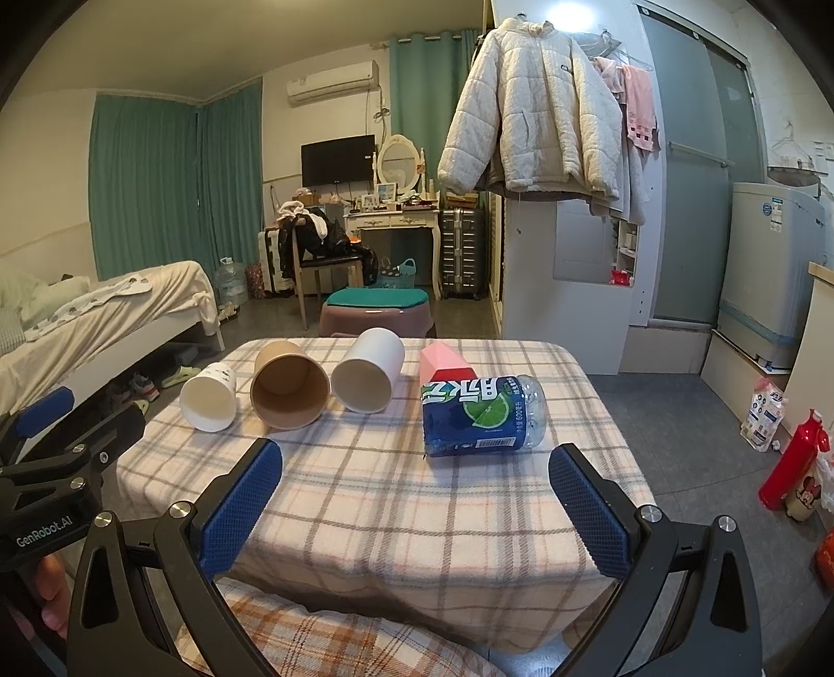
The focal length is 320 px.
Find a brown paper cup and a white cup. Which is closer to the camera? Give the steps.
Brown paper cup: pixel (291, 386), depth ≈ 38.9 cm
White cup: pixel (363, 379), depth ≈ 34.6 cm
Compare the depths: 34.6 < 38.9
Closer: white cup
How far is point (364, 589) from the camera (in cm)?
19.6
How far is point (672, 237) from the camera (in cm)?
106.5
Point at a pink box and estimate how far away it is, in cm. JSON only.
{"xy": [441, 363], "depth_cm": 33.6}
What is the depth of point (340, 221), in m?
2.545
